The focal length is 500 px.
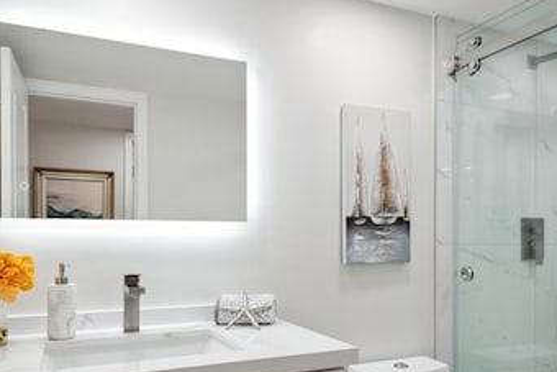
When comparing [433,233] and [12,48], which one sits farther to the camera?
[433,233]

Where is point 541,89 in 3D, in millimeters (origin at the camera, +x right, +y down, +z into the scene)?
(973, -350, 1892)

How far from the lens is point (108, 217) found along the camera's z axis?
1.61 meters

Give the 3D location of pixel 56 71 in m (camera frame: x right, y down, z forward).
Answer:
(-0.69, -0.35, 1.62)

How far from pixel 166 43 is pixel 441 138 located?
3.99 feet

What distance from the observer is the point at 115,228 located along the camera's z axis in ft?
5.36

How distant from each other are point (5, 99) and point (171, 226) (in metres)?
0.62

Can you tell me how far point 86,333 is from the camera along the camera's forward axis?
1517 mm

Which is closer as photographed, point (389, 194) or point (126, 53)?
point (126, 53)

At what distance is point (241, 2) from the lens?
1.90 meters

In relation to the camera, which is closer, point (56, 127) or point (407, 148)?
point (56, 127)

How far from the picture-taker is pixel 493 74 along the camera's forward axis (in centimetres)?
208

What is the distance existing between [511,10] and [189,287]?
160 centimetres

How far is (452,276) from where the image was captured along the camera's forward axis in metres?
2.17

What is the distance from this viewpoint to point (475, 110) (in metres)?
2.13

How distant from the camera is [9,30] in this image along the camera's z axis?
158 centimetres

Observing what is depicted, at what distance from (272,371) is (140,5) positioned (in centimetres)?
126

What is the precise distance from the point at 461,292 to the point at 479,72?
36.5 inches

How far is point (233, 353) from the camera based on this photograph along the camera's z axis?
49.2 inches

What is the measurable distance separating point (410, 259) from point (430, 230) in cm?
17

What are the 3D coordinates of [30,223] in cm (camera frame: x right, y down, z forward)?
(-75, 12, 153)
